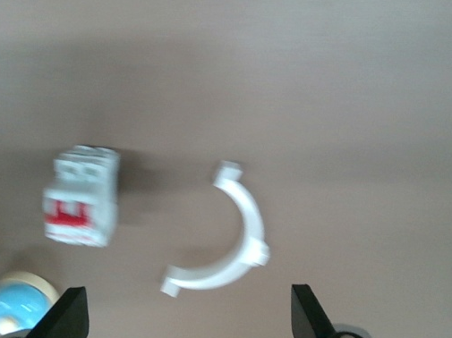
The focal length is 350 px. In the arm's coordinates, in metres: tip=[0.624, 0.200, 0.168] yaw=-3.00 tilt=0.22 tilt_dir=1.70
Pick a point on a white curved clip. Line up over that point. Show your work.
White curved clip: at (251, 253)
Going straight down, the gripper lands at: (199, 168)
Error right in the picture ≈ 0.051 m
Error up in the picture ≈ -0.085 m
Picture right, in the arm's axes = (cos(yaw), sin(yaw)) = (cos(-3.00), sin(-3.00)) = (-0.990, -0.141)
Picture up, in the arm's axes = (-sin(yaw), cos(yaw)) = (0.141, -0.990)
Move = error right × picture right + error up × picture up = 0.051 × (-0.990, -0.141) + (-0.085) × (0.141, -0.990) = (-0.062, 0.077) m
New position = tip + move = (0.624, 0.200) + (-0.062, 0.077) = (0.562, 0.277) m
Length of the move = √((-0.062)² + 0.077²) = 0.099 m
Lined up to begin with (within 0.02 m)? 0.099 ≥ 0.02, so no
